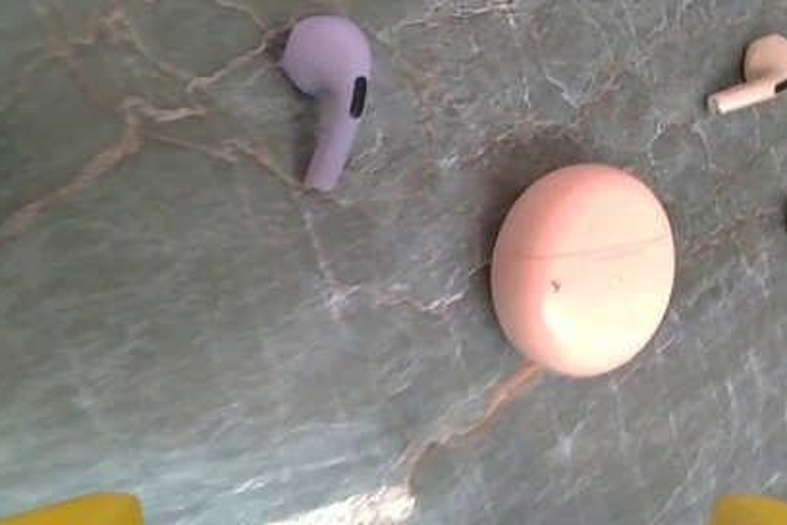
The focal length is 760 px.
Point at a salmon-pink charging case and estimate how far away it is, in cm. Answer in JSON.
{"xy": [583, 261], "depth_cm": 16.6}
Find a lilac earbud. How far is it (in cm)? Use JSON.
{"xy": [326, 62], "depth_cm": 13.9}
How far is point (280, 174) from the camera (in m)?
0.149
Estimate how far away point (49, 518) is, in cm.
8.1
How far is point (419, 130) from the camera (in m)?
0.164
